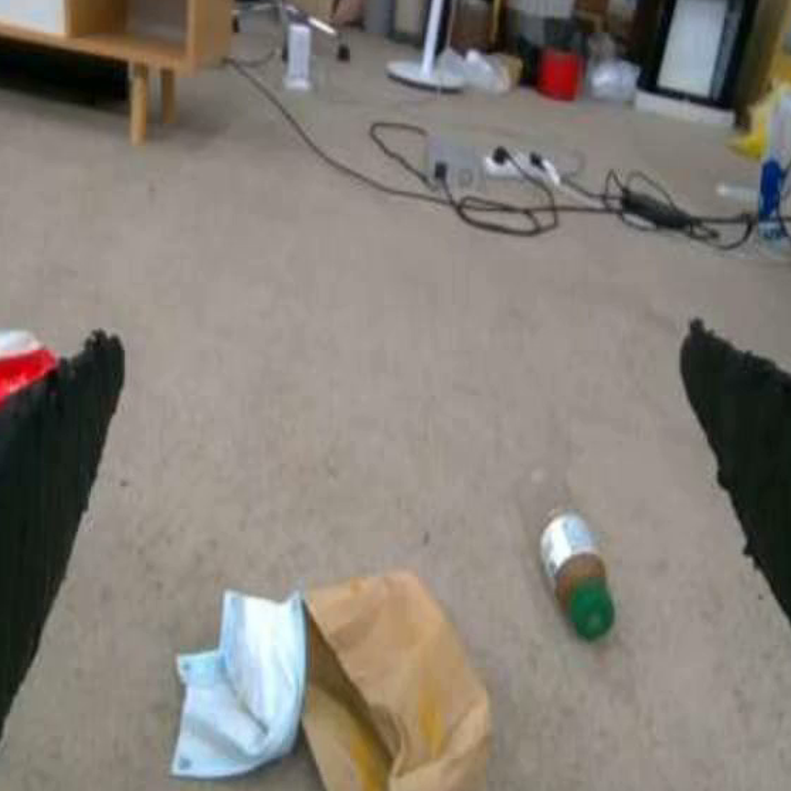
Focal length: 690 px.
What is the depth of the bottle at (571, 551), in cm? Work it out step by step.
Actual span ~ 5.1 cm
Edges: (542, 564), (594, 542)
Span in pixels = sqrt((594 - 542)**2 + (564 - 542)**2) = 56 px
Distance from the camera = focal length * actual span / span in pixels = 690 * 5.1 / 56 = 62.8 cm
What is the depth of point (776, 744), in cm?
57.6
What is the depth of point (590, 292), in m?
1.317
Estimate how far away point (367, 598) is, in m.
0.520
